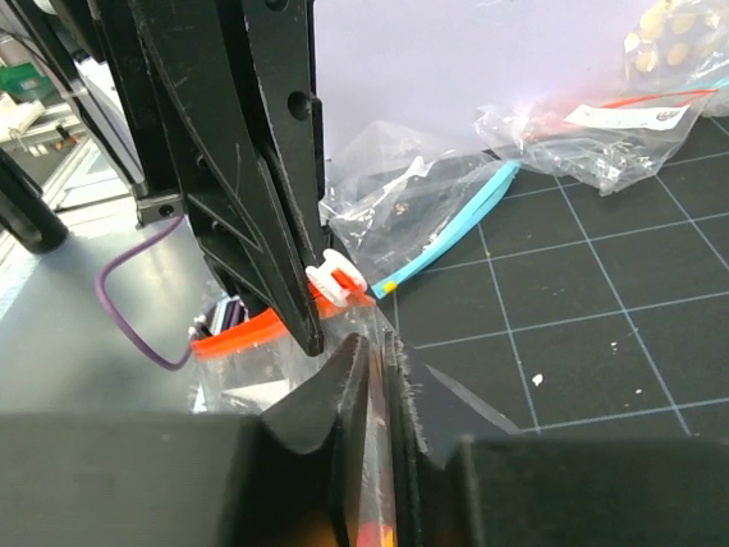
[request] the camera and the spot at [58, 182] less than 230 cm apart?
[reply] yes
[request] The spot at [523, 189] is it farther from camera than the spot at [661, 297]?
[reply] yes
[request] Determine the distance from the spot at [366, 31] to the spot at [319, 272]. No need to be exact.
[reply] ~57 cm
